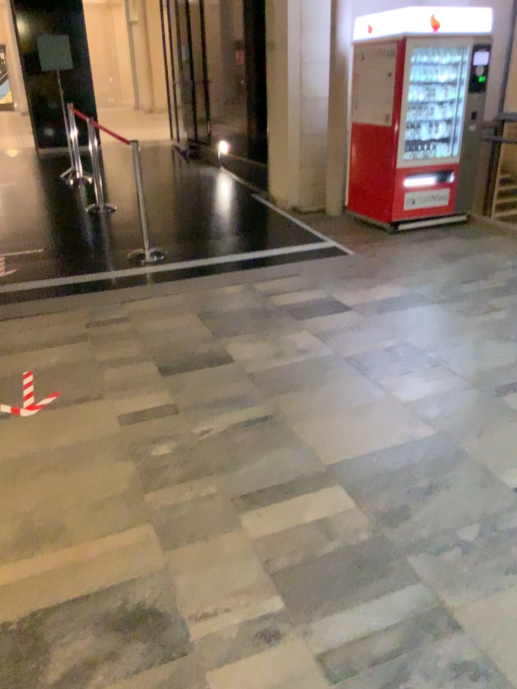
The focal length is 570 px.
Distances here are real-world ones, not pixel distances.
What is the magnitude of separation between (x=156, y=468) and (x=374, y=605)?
1.09 m

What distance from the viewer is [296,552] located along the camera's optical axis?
2004 mm

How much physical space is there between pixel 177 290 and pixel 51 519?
260 centimetres

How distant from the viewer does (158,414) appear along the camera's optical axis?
2865 mm

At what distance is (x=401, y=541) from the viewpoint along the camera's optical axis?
80.4 inches

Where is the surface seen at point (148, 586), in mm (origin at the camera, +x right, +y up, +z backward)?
(-360, -824, -1877)

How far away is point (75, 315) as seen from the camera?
4113 millimetres

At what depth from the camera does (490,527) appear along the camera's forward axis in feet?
6.76

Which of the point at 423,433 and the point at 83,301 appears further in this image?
the point at 83,301

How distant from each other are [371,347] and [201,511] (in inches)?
67.0

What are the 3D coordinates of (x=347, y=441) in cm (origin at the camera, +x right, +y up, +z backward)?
(41, -48, -261)

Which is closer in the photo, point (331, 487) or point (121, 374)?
point (331, 487)

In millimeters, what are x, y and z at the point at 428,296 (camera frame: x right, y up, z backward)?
(1300, 312, -4332)

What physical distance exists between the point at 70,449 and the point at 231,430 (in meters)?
0.75

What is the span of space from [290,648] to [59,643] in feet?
2.26

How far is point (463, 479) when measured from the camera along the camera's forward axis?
233 centimetres

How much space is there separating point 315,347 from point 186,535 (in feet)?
5.59

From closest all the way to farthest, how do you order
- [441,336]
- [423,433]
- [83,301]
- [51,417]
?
[423,433]
[51,417]
[441,336]
[83,301]

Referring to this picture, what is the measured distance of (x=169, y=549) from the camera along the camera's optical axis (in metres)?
2.03

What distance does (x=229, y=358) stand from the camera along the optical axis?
342cm

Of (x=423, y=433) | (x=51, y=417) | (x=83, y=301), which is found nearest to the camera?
(x=423, y=433)

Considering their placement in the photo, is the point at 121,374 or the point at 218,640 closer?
the point at 218,640

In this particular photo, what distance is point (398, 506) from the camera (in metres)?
2.20
